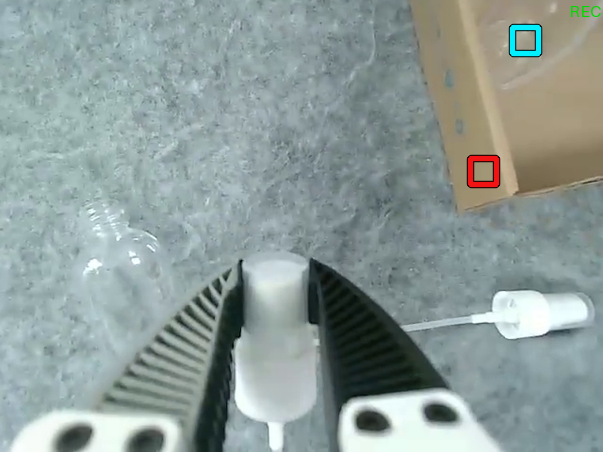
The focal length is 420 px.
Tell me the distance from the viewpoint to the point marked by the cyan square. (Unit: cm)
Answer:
23.6 centimetres
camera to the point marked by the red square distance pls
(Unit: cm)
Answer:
18.5 centimetres
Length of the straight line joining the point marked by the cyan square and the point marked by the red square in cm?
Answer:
10.4 centimetres
